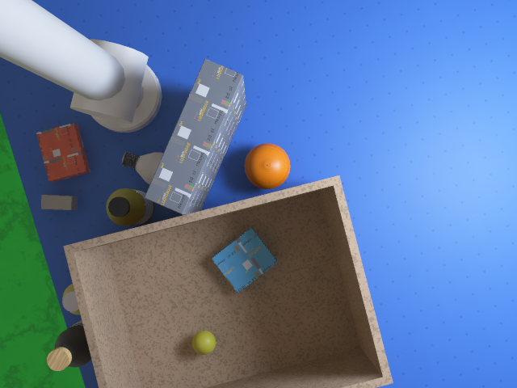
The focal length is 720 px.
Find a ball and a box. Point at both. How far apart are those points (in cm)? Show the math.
Ball: pixel (203, 342), depth ≈ 118.5 cm
Box: pixel (244, 259), depth ≈ 119.9 cm
Offset in the image plane ≈ 15.0 cm
Depth offset = 119.9 − 118.5 = 1.4 cm
Total distance = √(offset in the image plane² + depth offset²) = √(15.0² + 1.4²) = 15.1 cm
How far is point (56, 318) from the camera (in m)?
2.15
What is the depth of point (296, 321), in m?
1.23
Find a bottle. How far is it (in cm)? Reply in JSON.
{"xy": [129, 207], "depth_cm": 107.1}
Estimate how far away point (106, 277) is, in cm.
116.7
